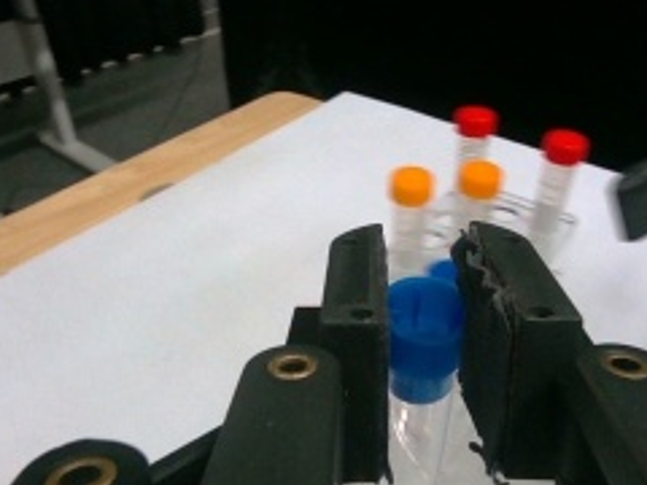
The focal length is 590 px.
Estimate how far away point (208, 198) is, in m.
0.481
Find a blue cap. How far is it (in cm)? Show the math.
Pixel: (427, 308)
Edge pixels: (425, 278), (425, 402)
Size in pixels = 402 − 278 = 124 px
True size ≈ 2.0 cm
Distance = focal length × true size ÷ size in pixels = 590 × 2.0 ÷ 124 = 9.5 cm
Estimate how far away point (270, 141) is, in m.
0.563
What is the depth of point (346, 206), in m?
0.478
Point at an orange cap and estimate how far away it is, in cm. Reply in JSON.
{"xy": [411, 187], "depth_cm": 27.7}
